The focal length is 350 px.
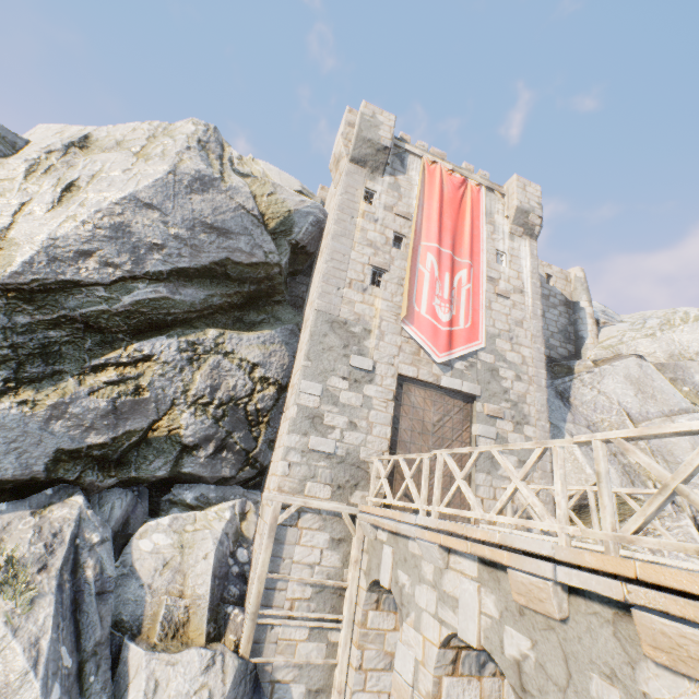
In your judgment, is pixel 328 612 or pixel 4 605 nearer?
pixel 4 605

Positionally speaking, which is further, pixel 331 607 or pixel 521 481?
pixel 331 607

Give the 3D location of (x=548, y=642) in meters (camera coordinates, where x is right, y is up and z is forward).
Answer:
(2.22, -3.27, 3.90)

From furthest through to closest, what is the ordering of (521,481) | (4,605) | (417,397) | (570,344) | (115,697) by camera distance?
(570,344) > (417,397) > (115,697) > (4,605) > (521,481)

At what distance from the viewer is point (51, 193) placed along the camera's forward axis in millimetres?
9359

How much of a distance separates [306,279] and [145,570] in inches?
421

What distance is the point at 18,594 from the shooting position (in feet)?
19.2

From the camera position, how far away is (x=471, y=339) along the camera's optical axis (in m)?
12.4

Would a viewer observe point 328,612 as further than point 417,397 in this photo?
No

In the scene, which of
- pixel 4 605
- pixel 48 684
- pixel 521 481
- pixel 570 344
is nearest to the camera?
pixel 521 481

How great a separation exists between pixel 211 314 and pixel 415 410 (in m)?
7.19

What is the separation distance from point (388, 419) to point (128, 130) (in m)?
14.8

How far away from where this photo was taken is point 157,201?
10117 millimetres

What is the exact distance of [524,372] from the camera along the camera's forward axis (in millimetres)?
12883

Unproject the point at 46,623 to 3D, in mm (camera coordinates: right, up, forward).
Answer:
(-5003, -4516, 5770)

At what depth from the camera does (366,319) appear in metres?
11.3

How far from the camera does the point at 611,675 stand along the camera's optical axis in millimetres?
3277

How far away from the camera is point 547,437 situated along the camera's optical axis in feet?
40.0

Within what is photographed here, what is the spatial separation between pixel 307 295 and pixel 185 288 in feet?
15.9

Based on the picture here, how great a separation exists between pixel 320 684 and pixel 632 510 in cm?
1105

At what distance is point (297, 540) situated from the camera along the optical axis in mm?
8602

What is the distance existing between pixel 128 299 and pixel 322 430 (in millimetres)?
6138

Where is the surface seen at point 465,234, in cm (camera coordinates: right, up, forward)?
(466, 462, 1402)
